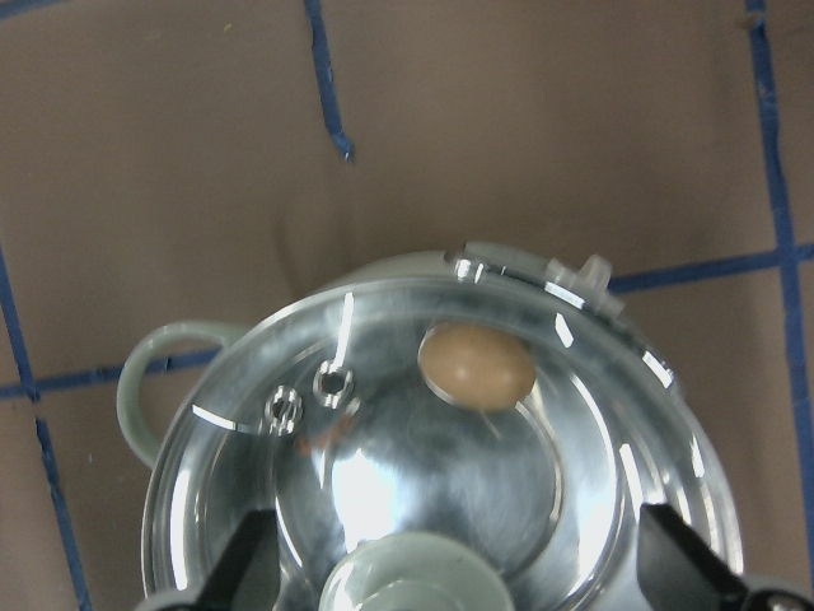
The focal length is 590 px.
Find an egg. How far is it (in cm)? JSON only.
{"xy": [476, 365], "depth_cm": 28.3}
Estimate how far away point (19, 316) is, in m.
0.396
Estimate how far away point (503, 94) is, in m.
0.341
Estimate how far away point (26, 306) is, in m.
0.394
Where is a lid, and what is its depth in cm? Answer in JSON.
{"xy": [323, 420], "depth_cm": 32.4}
